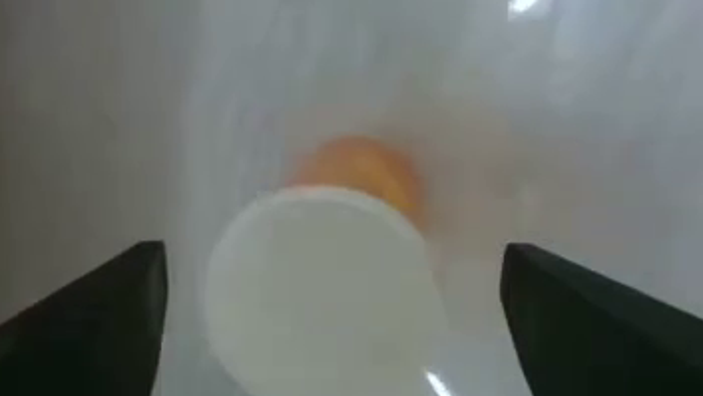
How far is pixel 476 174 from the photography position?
0.582 ft

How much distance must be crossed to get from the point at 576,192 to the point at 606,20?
44 mm

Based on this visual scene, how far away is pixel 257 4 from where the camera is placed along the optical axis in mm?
168

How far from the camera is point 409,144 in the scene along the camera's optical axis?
0.176m

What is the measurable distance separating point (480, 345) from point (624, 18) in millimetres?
95

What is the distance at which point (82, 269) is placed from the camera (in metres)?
0.194

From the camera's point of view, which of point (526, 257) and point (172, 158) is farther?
point (172, 158)

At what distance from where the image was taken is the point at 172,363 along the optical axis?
0.201 m

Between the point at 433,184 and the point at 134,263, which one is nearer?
the point at 134,263

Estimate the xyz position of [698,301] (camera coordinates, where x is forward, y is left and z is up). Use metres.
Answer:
(0.183, -0.091, -0.027)

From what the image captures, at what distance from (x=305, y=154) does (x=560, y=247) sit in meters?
0.073

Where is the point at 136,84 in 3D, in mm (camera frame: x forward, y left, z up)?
(176, 61, 32)

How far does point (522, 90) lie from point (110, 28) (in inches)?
4.44

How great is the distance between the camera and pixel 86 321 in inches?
2.89

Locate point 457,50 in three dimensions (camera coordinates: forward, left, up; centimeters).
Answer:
(16.9, -2.7, 3.8)

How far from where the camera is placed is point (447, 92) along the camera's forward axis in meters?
0.172

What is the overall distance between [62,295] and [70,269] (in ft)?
0.407

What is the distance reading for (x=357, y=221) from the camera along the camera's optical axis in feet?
0.379

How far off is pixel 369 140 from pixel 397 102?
0.013 meters

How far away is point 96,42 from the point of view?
17.4cm
